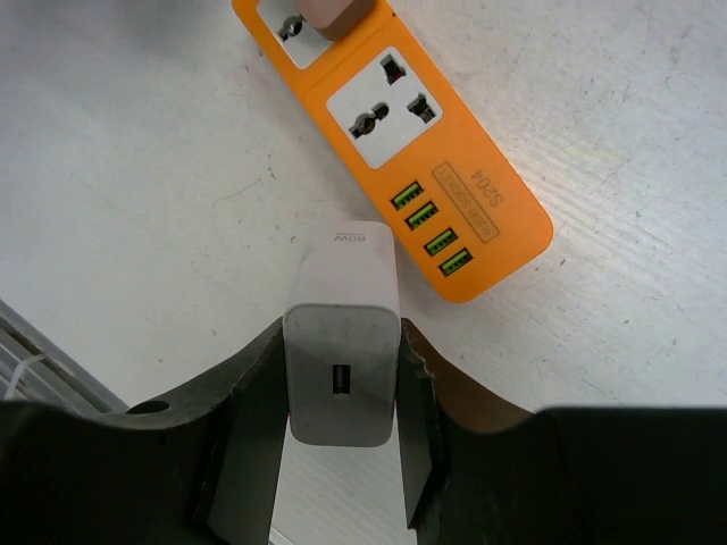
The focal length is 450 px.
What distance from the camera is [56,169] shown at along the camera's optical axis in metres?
0.248

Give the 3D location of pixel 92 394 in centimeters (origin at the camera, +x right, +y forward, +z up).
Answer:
(-15.9, 25.8, -6.8)

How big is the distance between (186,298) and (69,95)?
13.0 cm

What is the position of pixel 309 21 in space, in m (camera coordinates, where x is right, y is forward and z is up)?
(-0.019, 0.157, 0.092)

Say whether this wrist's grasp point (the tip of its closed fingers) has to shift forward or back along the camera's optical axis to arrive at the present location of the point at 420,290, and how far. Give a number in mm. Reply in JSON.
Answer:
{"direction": "forward", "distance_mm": 50}

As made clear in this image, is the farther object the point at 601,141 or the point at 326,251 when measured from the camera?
the point at 601,141

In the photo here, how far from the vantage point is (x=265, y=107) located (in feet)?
0.695

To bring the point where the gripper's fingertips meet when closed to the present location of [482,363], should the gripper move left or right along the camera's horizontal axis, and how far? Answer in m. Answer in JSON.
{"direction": "right", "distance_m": 0.058}

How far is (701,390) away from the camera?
6.87 inches

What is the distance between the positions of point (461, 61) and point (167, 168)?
15.3 cm

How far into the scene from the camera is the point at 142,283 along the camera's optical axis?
0.784 feet

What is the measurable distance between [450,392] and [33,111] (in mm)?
284

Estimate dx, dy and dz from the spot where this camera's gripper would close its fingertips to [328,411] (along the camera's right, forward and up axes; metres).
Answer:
(-0.004, -0.020, -0.022)

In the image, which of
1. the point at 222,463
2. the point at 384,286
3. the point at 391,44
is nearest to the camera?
the point at 222,463

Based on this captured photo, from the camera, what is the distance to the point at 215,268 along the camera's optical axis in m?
0.227

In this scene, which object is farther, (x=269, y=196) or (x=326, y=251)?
(x=269, y=196)

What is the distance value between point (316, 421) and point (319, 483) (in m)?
0.109

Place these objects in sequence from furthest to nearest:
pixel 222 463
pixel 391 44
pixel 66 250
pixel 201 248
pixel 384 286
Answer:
pixel 66 250 → pixel 201 248 → pixel 391 44 → pixel 384 286 → pixel 222 463

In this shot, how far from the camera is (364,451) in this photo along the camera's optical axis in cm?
21.4

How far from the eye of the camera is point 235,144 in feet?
0.714

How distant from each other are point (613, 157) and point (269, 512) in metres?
0.175

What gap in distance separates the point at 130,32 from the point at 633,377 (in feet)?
0.951

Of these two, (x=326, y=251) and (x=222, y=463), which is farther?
(x=326, y=251)

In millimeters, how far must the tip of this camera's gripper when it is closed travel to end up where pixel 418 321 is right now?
61

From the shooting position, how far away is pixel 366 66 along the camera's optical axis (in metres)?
0.167

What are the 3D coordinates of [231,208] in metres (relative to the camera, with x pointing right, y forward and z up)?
(-0.066, 0.221, 0.035)

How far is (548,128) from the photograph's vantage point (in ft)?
0.592
